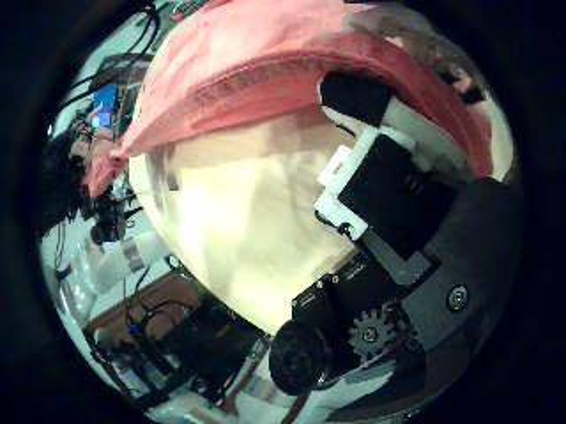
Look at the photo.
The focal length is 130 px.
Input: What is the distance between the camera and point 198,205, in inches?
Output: 5.9 inches or so.
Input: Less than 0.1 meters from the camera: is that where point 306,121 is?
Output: Yes.
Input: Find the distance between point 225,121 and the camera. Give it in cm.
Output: About 10.2 centimeters.
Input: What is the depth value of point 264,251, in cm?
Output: Roughly 12.3 centimeters.
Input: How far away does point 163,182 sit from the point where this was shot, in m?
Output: 0.184 meters from the camera.
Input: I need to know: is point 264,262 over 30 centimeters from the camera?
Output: No.
